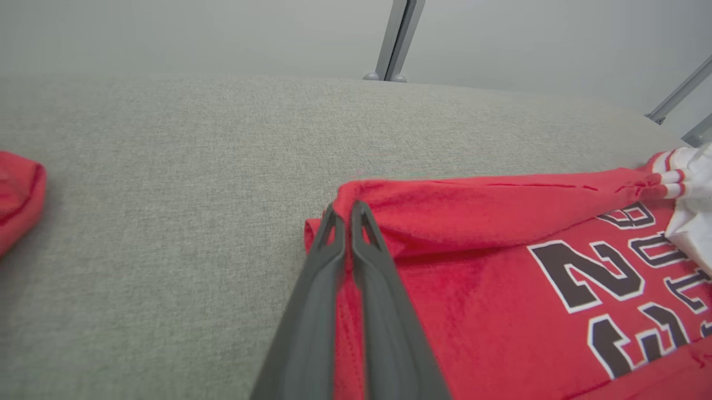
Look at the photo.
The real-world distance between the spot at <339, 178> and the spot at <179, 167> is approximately 10.2 cm.
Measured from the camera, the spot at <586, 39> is 65.0 cm away.
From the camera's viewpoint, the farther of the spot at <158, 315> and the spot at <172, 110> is the spot at <172, 110>.
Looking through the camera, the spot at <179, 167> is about 17.2 cm away.
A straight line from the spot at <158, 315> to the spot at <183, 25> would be 54.0 cm long.
